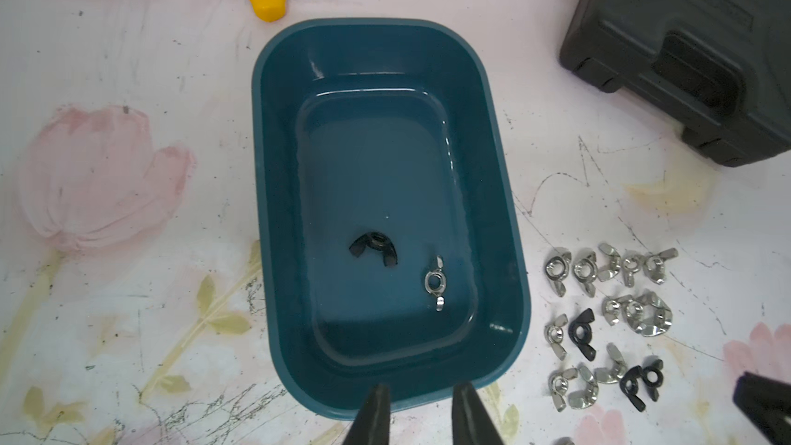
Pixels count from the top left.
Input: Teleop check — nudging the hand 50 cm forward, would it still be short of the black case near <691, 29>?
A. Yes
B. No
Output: B. No
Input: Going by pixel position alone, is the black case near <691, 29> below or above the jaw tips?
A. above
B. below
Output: A. above
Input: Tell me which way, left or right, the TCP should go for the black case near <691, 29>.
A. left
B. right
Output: B. right
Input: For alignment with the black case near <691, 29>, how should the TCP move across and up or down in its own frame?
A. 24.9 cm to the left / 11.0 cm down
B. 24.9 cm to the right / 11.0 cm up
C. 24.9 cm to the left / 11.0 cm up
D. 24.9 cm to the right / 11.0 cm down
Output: B. 24.9 cm to the right / 11.0 cm up
